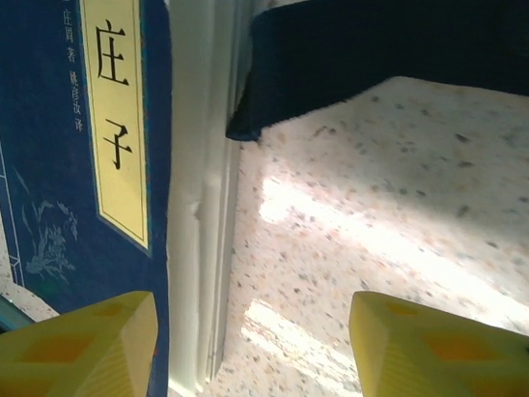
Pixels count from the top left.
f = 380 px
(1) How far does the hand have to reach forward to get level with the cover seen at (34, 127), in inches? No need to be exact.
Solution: approximately 3 in
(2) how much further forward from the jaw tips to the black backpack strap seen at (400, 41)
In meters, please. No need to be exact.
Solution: approximately 0.03 m
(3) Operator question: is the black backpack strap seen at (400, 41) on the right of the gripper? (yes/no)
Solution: yes
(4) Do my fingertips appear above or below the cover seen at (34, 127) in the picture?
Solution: below
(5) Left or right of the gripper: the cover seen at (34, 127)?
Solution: left
